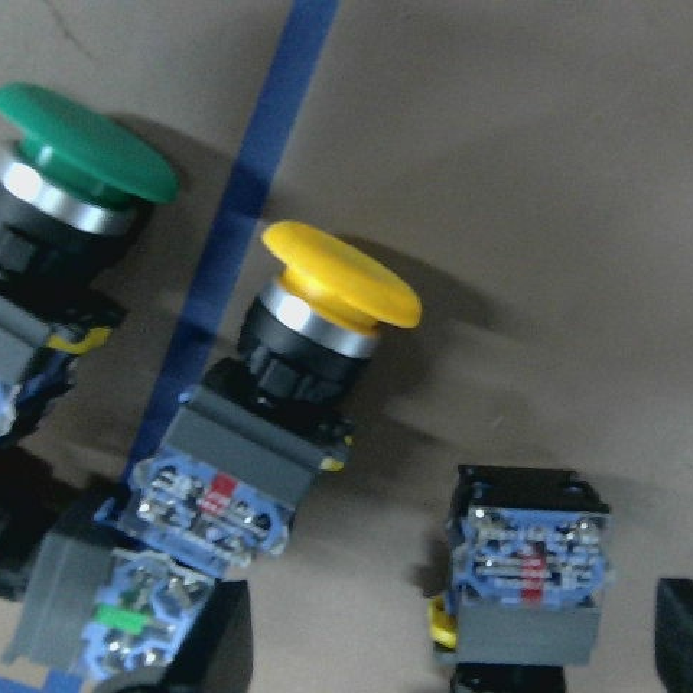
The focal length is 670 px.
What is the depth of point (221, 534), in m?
0.15
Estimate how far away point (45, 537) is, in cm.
15.4
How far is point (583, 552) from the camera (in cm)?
16.4
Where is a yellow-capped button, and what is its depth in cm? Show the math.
Pixel: (354, 292)
Endpoints: (262, 237), (413, 325)
Size in the image = sqrt((413 - 262)^2 + (325 - 237)^2) = 175 px
Physical size: about 3.9 cm
Distance = focal length * physical size / size in the image = 670 * 3.9 / 175 = 14.9 cm
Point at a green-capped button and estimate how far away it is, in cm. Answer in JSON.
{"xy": [72, 143], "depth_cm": 13.9}
